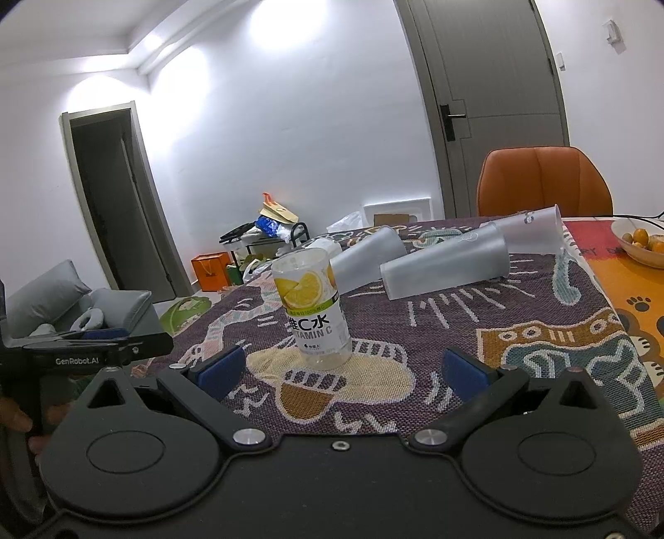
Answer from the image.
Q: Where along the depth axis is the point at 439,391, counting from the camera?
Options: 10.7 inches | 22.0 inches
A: 10.7 inches
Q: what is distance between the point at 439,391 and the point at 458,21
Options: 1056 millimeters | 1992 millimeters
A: 1992 millimeters
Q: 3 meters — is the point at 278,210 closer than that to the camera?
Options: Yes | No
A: Yes
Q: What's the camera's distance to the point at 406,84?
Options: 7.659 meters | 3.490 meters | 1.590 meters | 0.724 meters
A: 1.590 meters
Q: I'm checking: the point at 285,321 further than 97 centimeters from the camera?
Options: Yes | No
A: No
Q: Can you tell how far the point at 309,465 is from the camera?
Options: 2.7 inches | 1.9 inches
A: 1.9 inches
